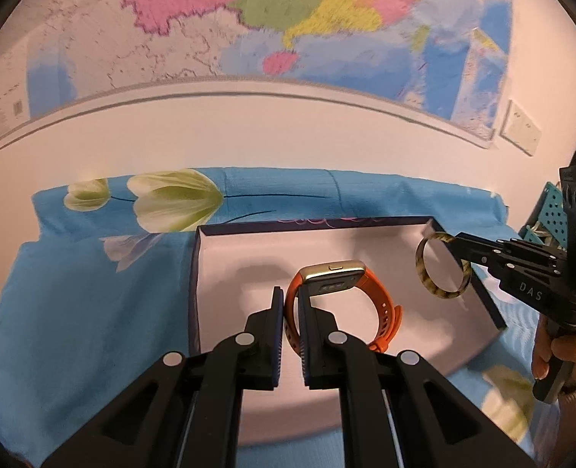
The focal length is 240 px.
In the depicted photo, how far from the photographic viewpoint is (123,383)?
0.12 m

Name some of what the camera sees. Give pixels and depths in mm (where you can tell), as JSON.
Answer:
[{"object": "watch", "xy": [378, 304], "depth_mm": 133}, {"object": "box", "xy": [489, 304]}]

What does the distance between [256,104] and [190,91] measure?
0.248 feet

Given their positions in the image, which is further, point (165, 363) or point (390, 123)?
point (390, 123)

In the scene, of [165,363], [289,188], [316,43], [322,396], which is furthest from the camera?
[289,188]

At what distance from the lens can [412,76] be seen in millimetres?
223

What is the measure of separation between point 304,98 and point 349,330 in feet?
0.80

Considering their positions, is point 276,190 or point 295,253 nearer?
point 295,253

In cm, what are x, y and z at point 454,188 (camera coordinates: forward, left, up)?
(35.6, -31.4, 8.5)

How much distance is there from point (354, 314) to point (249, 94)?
0.25 meters

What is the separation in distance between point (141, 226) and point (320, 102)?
272 millimetres

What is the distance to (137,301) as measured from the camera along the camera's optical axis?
17.0 cm

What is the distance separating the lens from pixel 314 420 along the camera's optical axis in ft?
0.41

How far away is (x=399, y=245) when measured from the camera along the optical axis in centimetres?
26.8

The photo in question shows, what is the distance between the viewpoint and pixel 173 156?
24.9 centimetres

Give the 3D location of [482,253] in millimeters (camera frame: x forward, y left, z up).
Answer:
(147, -164, -17)

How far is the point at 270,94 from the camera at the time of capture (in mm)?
226

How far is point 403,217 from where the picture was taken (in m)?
0.27
